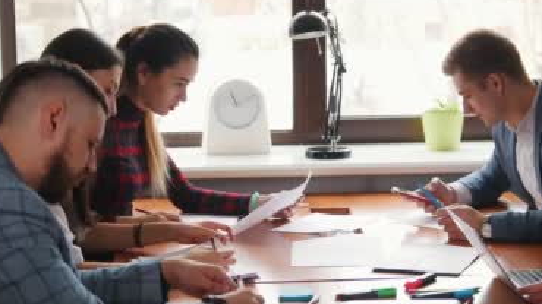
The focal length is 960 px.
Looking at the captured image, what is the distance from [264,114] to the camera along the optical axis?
3.48 meters

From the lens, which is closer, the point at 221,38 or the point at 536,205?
the point at 536,205

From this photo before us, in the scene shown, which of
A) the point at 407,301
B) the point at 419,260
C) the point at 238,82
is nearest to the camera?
the point at 407,301

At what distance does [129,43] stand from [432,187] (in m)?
0.96

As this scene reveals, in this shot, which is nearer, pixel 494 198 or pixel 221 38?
pixel 494 198

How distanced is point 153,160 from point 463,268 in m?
1.07

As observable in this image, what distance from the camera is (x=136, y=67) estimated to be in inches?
104

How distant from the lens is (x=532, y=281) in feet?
5.93

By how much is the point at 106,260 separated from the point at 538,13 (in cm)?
212

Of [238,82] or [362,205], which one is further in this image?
[238,82]

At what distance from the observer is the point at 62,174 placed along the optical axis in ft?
5.12

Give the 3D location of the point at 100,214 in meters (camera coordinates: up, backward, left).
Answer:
(-0.16, -2.57, 0.45)

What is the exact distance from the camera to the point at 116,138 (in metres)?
2.61

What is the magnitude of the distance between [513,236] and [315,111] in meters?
1.51

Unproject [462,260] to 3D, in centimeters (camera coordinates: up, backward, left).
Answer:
(-24, -206, -41)

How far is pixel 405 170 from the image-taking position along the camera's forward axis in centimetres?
323

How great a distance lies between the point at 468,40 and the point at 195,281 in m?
1.19

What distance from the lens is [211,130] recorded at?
11.4ft

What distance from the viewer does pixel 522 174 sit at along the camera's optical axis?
272 cm

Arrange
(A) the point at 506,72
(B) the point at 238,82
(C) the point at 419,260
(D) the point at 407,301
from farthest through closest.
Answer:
1. (B) the point at 238,82
2. (A) the point at 506,72
3. (C) the point at 419,260
4. (D) the point at 407,301

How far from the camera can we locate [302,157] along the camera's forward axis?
3.41 metres

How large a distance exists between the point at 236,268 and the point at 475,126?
186 centimetres

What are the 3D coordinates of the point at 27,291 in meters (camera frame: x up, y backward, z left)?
(-0.20, -1.37, 0.34)
